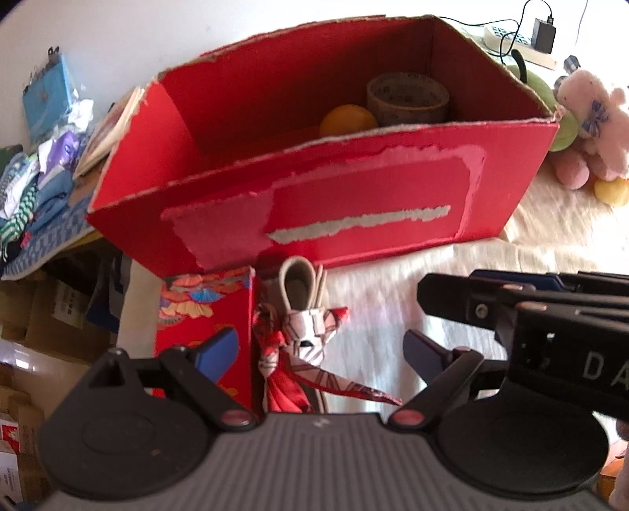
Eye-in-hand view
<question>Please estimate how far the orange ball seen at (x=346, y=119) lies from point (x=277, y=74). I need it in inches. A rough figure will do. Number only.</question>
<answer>4</answer>
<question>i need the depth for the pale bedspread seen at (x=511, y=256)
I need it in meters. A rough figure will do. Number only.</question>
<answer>0.21</answer>
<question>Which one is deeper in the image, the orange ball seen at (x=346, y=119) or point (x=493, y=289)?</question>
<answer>orange ball seen at (x=346, y=119)</answer>
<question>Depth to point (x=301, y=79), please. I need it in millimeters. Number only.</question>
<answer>261</answer>
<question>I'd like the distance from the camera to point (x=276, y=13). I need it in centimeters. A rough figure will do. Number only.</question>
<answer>46</answer>
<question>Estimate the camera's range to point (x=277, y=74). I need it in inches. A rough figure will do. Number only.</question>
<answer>10</answer>
